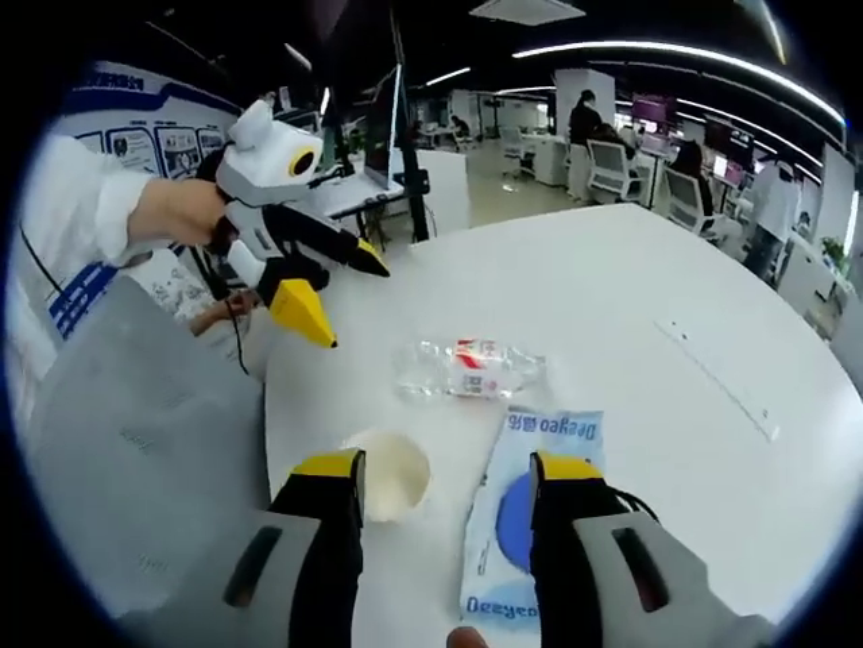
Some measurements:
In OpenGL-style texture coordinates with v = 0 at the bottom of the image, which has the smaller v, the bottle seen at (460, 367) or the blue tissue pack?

The blue tissue pack.

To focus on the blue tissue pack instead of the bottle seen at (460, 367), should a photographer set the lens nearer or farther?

Nearer.

